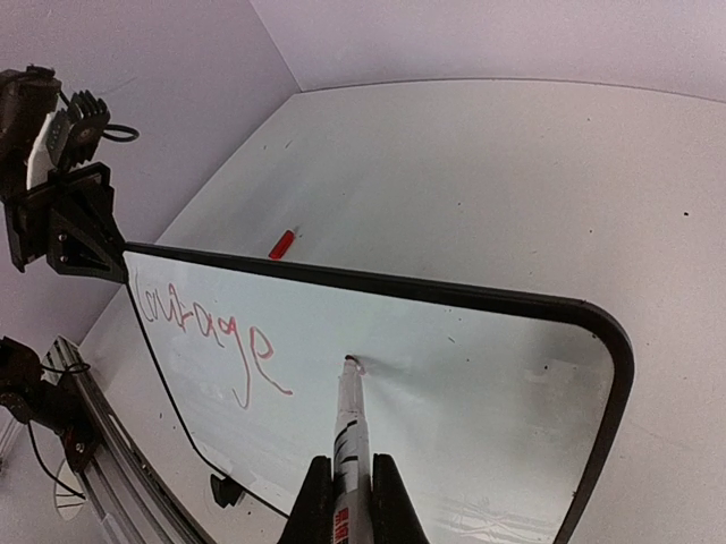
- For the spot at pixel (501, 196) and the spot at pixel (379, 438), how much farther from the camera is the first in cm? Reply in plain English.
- The spot at pixel (501, 196) is more remote from the camera than the spot at pixel (379, 438) by 24 cm.
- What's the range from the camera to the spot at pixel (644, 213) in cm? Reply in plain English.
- From where the picture was taken, the spot at pixel (644, 213) is about 31 cm away.
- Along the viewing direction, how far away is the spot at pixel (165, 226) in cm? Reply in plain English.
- The z-distance from the camera to the spot at pixel (165, 226) is 69 cm.
